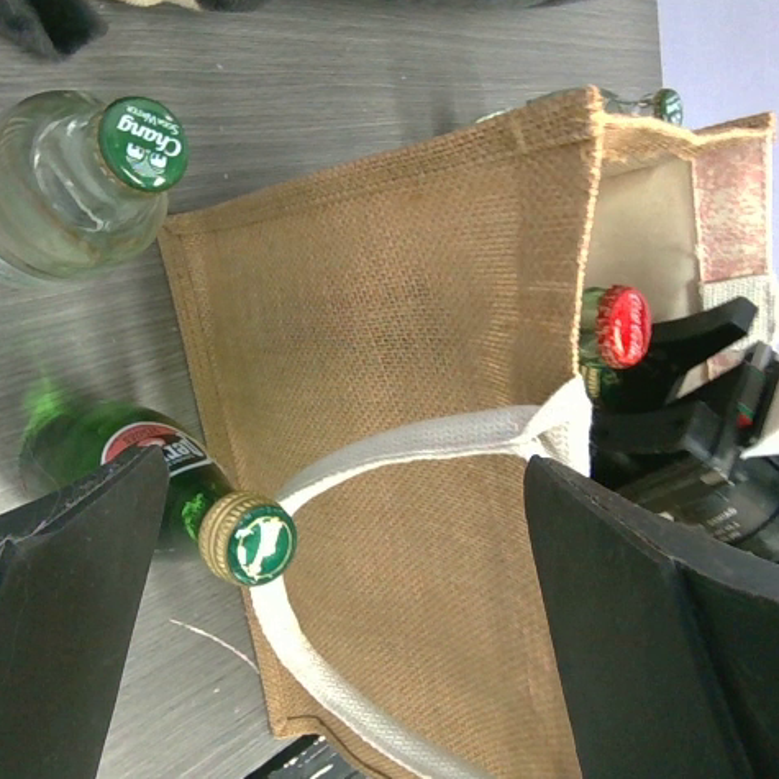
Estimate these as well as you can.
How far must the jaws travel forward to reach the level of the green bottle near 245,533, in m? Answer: 0.005 metres ahead.
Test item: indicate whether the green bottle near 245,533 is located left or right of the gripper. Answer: Hmm, left.
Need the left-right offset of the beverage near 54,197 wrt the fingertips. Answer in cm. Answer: My estimate is 9.1 centimetres left.
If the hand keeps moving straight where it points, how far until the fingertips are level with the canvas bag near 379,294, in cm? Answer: The canvas bag near 379,294: 10.9 centimetres.
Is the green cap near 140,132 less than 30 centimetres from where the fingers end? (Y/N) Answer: Y
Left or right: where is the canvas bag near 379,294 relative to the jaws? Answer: Right, I think.
